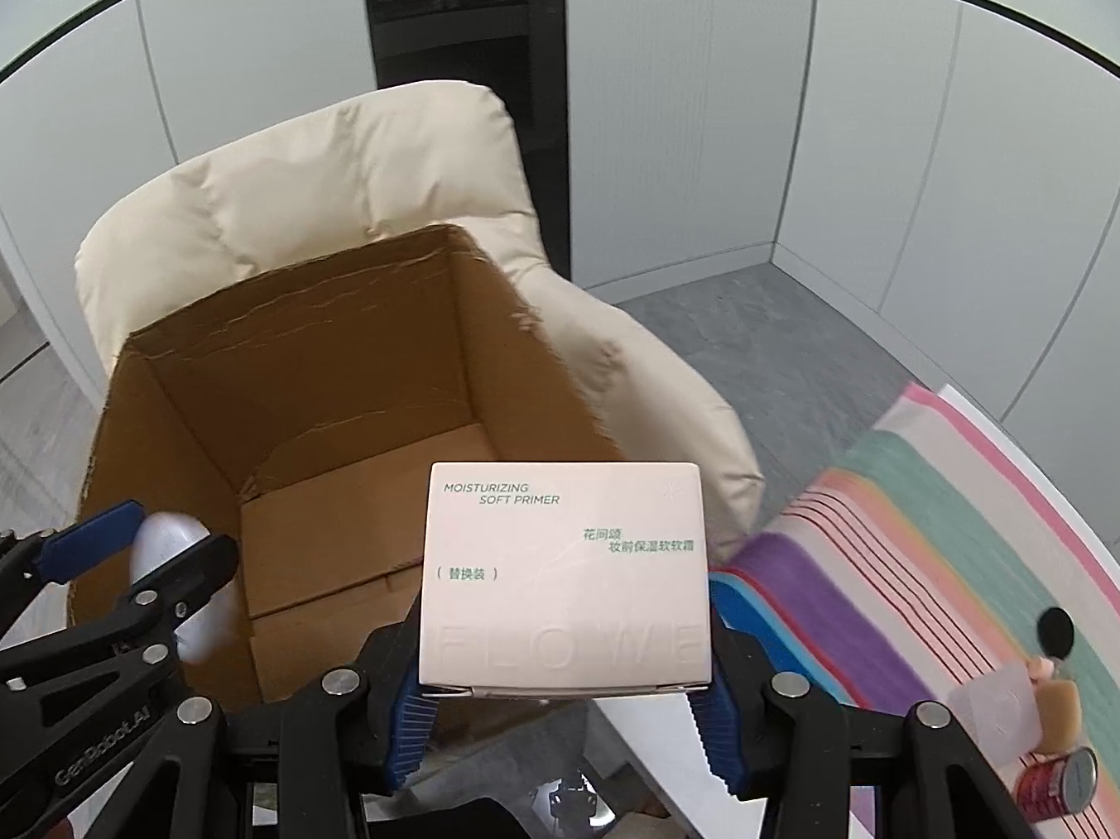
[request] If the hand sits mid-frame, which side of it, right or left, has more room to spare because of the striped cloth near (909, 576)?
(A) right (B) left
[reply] B
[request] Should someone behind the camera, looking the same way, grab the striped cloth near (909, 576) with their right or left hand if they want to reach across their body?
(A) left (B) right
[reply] A
